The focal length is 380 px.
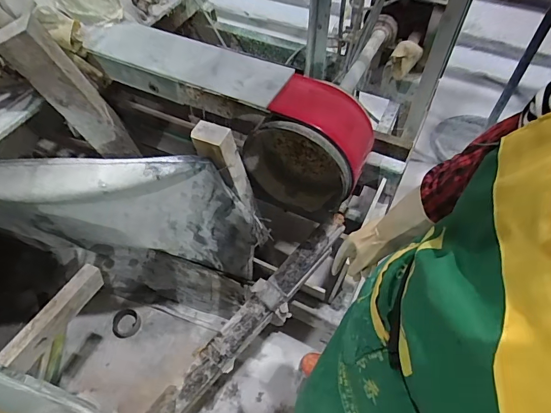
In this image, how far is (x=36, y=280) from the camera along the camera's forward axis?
4.542ft

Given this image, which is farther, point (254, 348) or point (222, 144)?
point (254, 348)

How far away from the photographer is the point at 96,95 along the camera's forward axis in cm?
95.0

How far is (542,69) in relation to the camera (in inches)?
81.09

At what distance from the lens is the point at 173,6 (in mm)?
1211

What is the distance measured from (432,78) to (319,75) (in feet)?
1.31

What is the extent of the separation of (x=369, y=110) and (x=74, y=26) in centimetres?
108.3

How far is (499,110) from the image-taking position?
1564mm

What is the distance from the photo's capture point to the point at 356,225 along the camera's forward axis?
1321mm

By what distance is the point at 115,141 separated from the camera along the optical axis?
101.4cm

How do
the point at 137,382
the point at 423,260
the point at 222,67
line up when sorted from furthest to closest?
the point at 137,382 > the point at 222,67 > the point at 423,260

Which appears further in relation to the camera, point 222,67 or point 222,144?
point 222,67

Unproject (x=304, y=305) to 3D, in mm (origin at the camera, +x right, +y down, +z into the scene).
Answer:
(86, 294, 1141)

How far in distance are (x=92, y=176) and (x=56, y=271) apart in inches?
26.45

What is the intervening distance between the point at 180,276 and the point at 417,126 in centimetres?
90.5

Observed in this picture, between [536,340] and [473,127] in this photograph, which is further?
[473,127]

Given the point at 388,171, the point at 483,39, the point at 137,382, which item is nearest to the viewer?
the point at 388,171

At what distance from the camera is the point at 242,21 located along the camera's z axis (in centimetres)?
253.7

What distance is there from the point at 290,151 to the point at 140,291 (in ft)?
2.59

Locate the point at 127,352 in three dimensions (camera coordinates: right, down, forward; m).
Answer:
(-0.484, 0.480, 1.260)

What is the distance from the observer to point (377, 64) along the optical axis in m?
1.31

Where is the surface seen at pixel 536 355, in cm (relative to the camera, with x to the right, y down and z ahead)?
(14.6, 8.3, 21.6)

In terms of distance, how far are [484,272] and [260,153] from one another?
0.74 metres
